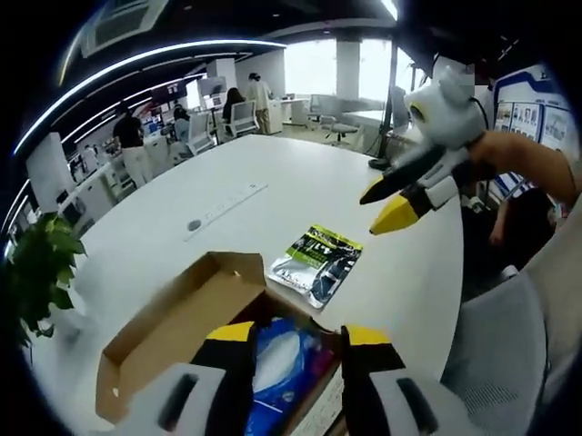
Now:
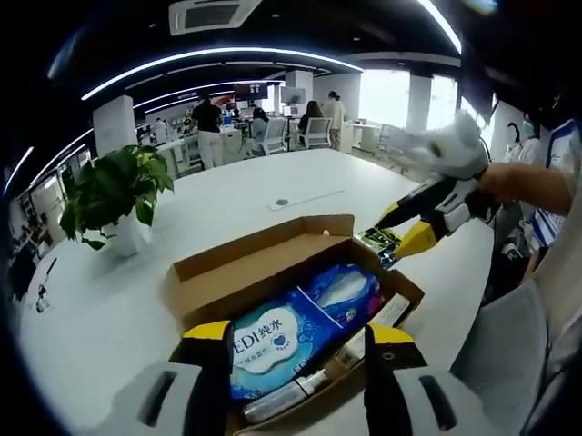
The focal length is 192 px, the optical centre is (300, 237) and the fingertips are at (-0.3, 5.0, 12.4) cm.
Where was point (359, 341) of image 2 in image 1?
[308, 429]
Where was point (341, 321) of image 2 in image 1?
[278, 404]
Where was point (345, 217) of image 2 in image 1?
[252, 257]
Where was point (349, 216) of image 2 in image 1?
[256, 255]
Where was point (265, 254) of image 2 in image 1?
[184, 312]
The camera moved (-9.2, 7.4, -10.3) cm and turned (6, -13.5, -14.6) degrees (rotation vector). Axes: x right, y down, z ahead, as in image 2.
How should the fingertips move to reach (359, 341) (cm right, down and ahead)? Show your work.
Same point in image 1: (308, 429)
Lens distortion: too large to triangulate
Depth by eye ≈ 19.5 cm
Right of the camera ≈ 7.0 cm
Down from the camera ≈ 12.3 cm
From the fingertips = (right, down, depth) - fingertips = (7.0, 12.3, 19.5) - (-0.3, 5.0, 12.4) = (7.3, 7.3, 7.1) cm
Is that point where the fingertips would close? no
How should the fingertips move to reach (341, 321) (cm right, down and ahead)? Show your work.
Same point in image 1: (278, 404)
Lens distortion: too large to triangulate
Depth by eye ≈ 23.8 cm
Right of the camera ≈ 5.6 cm
Down from the camera ≈ 11.3 cm
From the fingertips = (right, down, depth) - fingertips = (5.6, 11.3, 23.8) - (-0.3, 5.0, 12.4) = (5.9, 6.3, 11.4) cm
Is that point where the fingertips would close? no
